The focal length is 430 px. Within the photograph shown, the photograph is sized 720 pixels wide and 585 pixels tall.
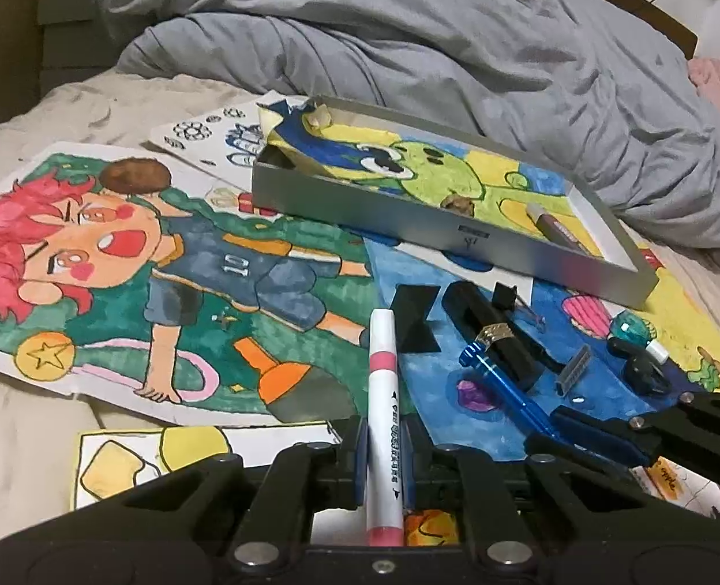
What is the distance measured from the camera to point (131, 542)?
0.06 metres

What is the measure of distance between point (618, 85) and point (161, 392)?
0.74m

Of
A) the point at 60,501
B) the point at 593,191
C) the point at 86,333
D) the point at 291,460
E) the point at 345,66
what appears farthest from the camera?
the point at 345,66

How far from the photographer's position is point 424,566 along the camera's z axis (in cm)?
5.4

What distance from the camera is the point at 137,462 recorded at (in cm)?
14.2

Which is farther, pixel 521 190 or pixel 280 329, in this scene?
pixel 521 190

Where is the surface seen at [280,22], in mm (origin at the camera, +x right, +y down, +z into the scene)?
(-118, -387, 524)

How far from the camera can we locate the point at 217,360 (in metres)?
0.20

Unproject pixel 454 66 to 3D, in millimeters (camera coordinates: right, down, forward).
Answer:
(118, -297, 501)

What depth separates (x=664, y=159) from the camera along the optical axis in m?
0.48

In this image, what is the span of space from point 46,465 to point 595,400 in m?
0.29

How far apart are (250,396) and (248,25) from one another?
56.3 cm

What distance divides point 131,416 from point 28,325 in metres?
0.08

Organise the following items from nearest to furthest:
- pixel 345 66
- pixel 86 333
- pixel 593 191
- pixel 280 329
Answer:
pixel 86 333 < pixel 280 329 < pixel 593 191 < pixel 345 66

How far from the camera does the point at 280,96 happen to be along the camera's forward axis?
55.0 cm

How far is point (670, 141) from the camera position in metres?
0.48

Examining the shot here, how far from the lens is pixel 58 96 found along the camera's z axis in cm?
44.2

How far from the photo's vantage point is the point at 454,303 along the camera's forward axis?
0.859 feet

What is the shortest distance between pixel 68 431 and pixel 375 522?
13.0 cm

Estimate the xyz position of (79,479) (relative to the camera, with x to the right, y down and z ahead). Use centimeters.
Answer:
(-10.9, 6.8, 12.8)

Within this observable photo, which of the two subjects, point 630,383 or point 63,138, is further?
point 63,138

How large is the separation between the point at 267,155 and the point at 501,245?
188mm

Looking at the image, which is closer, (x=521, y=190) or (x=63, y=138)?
(x=63, y=138)
